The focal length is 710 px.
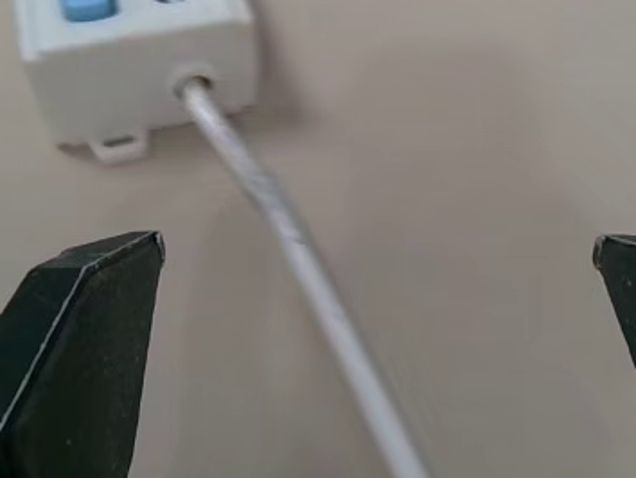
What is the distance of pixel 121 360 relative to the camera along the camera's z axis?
0.280 feet

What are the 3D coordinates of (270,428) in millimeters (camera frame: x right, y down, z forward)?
(-9, 36, 140)

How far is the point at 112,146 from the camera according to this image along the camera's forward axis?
0.619ft

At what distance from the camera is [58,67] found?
167mm

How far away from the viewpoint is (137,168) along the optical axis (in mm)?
191

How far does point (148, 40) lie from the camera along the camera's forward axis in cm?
17.0

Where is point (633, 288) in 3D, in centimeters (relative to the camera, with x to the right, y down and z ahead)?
(4.2, 0.7, 9.5)

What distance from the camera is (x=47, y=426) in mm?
65

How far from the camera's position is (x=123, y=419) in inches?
3.42

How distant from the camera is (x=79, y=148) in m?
0.195

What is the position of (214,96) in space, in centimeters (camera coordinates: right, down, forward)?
(-2.8, -3.8, 18.8)

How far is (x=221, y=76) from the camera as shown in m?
0.184
